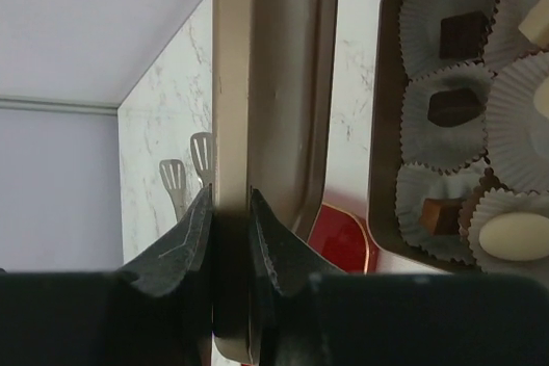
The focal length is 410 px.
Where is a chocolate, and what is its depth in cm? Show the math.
Pixel: (514, 236)
Edges: (520, 212), (520, 261)
Span in pixels = 261 - 212 = 49 px
Actual span: about 2.8 cm
Distance = focal length * actual span / span in pixels = 410 * 2.8 / 49 = 23.4 cm
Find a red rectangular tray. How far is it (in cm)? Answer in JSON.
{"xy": [347, 228], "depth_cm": 36.6}
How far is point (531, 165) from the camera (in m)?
0.22
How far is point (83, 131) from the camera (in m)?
1.10
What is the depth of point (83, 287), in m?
0.03
